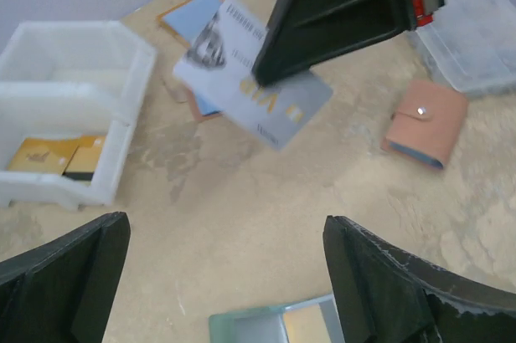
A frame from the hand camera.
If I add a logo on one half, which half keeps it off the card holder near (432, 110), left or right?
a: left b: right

a

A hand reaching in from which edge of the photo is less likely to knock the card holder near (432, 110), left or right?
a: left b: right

a

